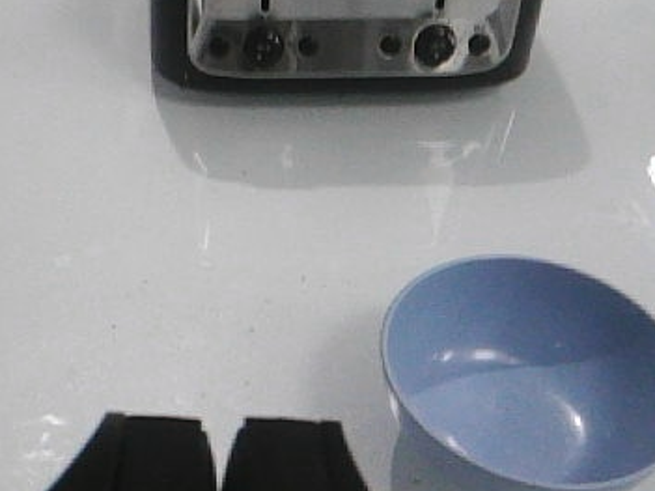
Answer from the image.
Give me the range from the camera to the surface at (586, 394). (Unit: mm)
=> 462 mm
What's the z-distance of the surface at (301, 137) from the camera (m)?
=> 0.619 m
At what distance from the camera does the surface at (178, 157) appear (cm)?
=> 59.3 cm
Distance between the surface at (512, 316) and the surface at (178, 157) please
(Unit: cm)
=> 24.2 cm
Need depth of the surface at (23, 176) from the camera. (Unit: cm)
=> 56.8 cm
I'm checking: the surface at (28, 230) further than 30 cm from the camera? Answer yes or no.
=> Yes
